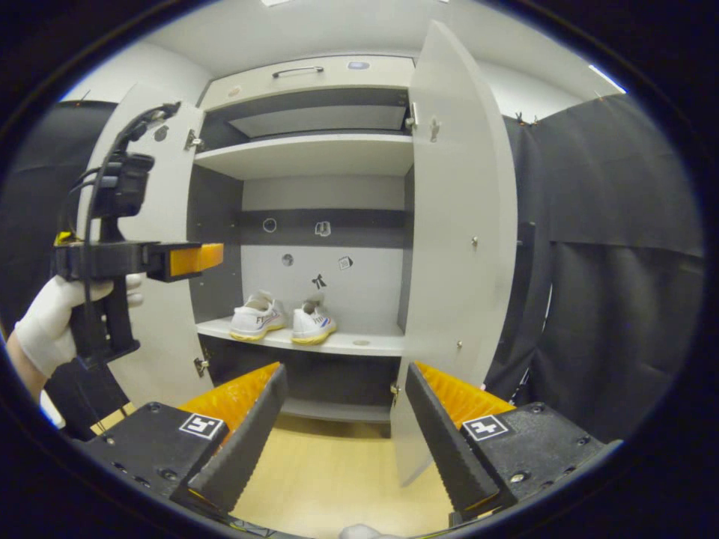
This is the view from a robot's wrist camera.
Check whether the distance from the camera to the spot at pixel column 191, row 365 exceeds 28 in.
no
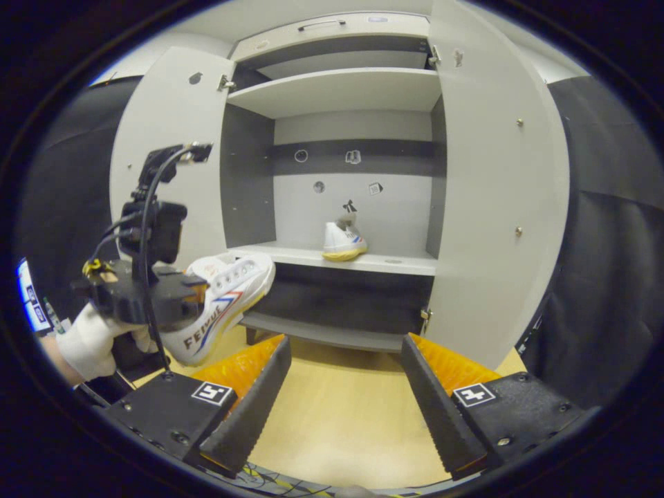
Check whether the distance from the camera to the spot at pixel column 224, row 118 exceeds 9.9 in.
yes
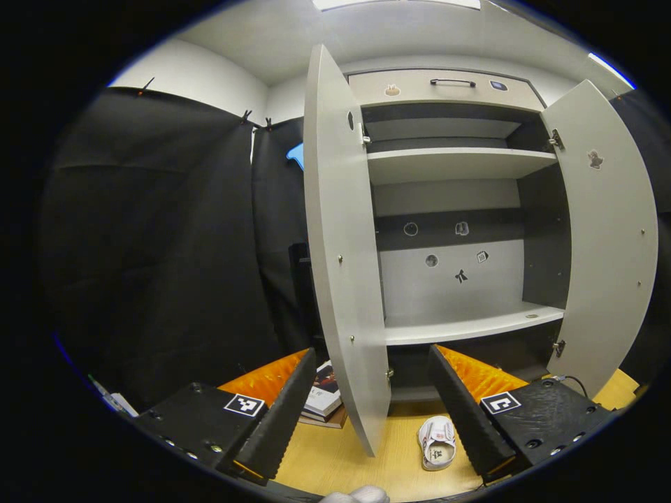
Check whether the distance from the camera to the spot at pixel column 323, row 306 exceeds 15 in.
no
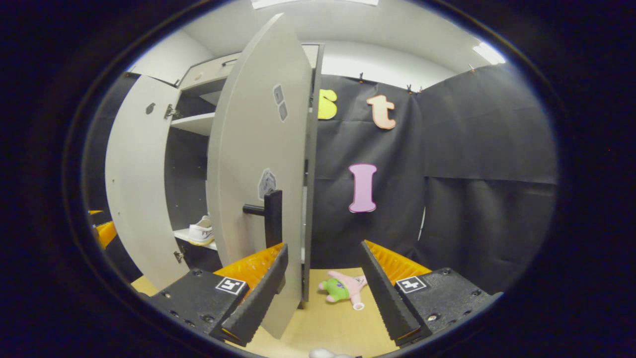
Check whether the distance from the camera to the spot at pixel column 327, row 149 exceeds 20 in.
yes
